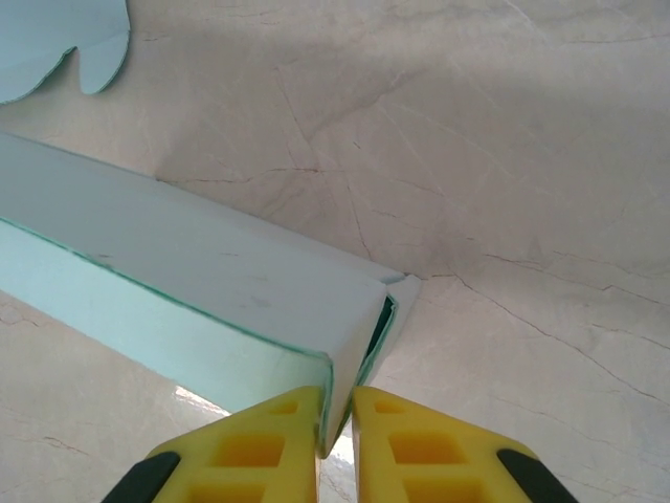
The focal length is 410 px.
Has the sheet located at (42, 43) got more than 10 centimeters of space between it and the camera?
Yes
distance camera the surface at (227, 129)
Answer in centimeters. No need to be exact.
22 centimeters
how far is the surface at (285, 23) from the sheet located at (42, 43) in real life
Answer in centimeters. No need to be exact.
16 centimeters
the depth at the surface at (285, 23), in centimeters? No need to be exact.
21 centimeters
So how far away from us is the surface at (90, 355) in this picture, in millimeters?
234 millimeters
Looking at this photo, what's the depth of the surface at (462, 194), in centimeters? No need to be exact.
18 centimeters
